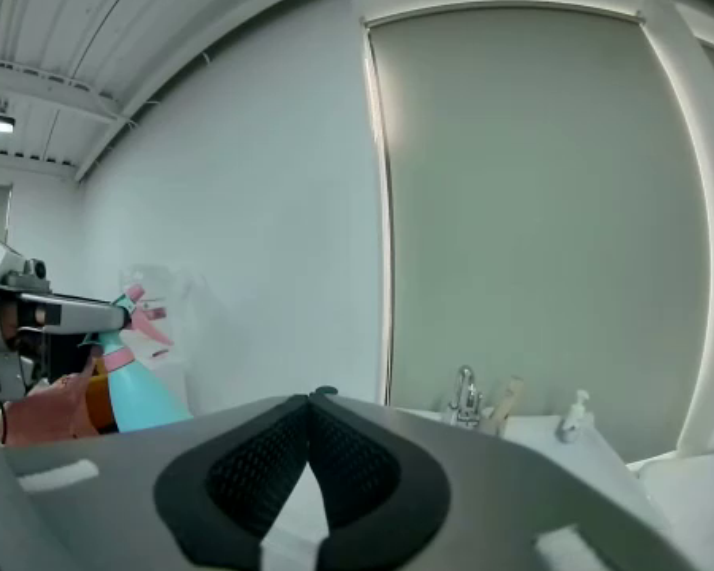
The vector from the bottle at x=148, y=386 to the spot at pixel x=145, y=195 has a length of 1.750 metres.
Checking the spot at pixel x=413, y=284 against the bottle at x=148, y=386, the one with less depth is the bottle at x=148, y=386.
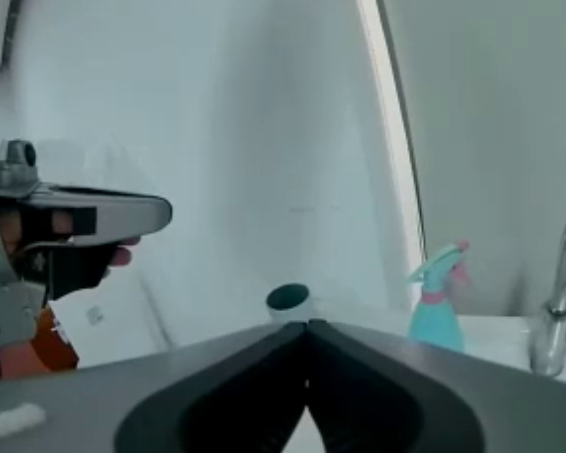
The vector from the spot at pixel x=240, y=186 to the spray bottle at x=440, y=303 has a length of 0.481 metres.
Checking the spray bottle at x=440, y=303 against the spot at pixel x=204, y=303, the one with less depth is the spray bottle at x=440, y=303.
